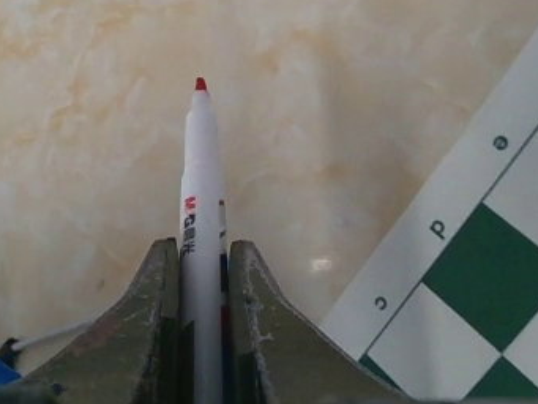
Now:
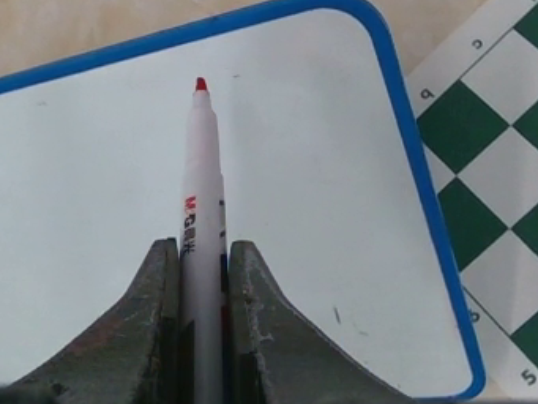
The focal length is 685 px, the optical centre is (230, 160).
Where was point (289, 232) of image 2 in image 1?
out of view
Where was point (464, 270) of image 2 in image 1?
out of view
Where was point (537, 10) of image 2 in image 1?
[449, 253]
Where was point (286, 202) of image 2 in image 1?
out of view
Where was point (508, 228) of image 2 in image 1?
out of view
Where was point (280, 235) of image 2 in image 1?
out of view
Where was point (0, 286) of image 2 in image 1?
out of view
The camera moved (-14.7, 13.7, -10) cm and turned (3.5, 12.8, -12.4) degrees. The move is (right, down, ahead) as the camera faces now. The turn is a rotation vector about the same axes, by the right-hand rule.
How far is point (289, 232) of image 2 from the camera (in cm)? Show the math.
In image 1: out of view, so can't triangulate
Depth: about 26.8 cm
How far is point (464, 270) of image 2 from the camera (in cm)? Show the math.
In image 1: out of view, so can't triangulate
Depth: about 34.4 cm
